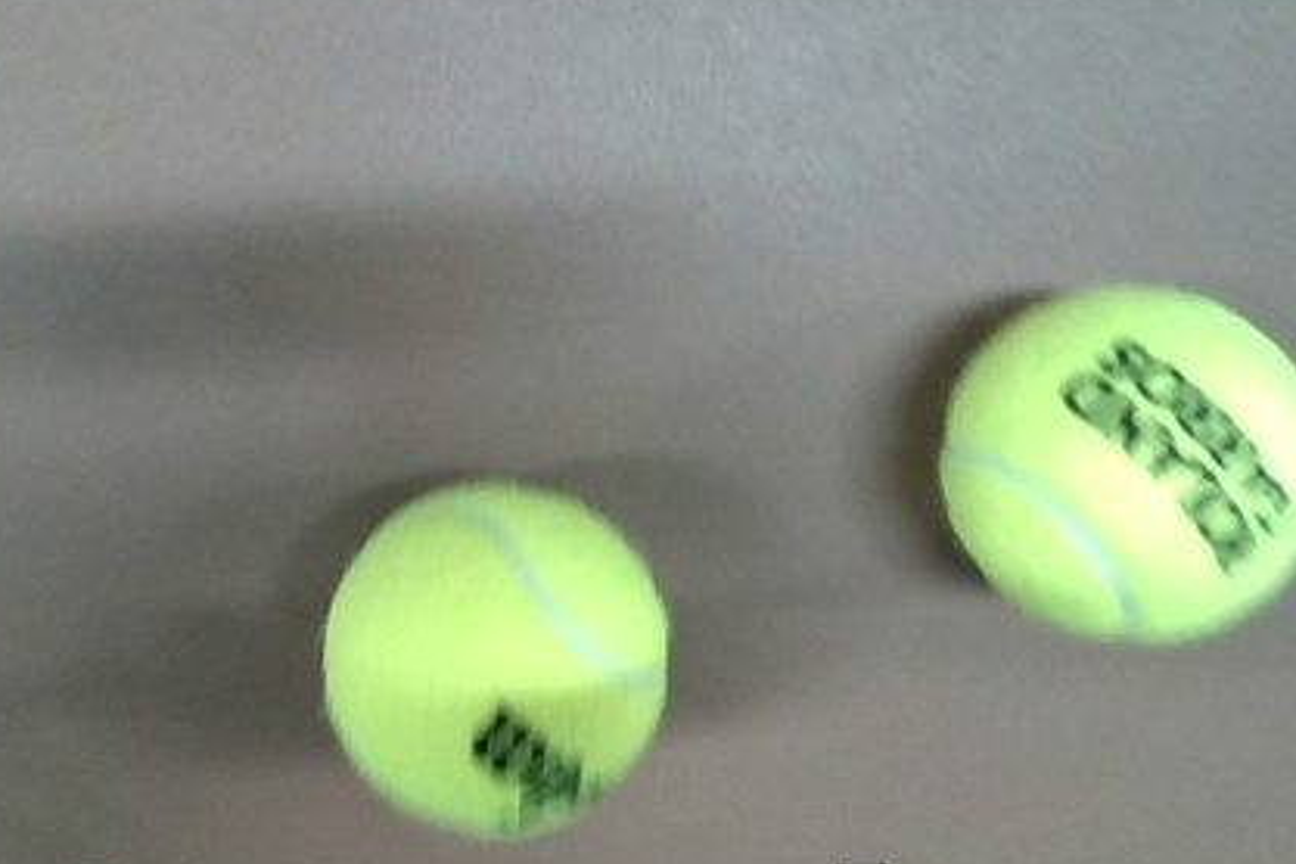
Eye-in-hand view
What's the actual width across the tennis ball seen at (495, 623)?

6.4 centimeters

